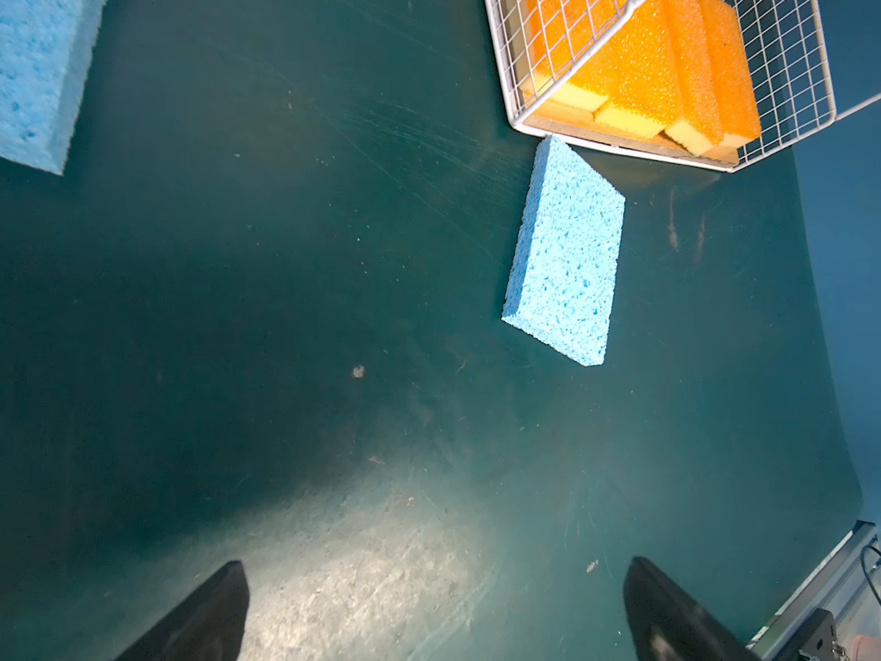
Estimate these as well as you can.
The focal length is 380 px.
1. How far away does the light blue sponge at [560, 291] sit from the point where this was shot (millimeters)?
approximately 225 mm
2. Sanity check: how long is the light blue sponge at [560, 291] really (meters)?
approximately 0.117 m
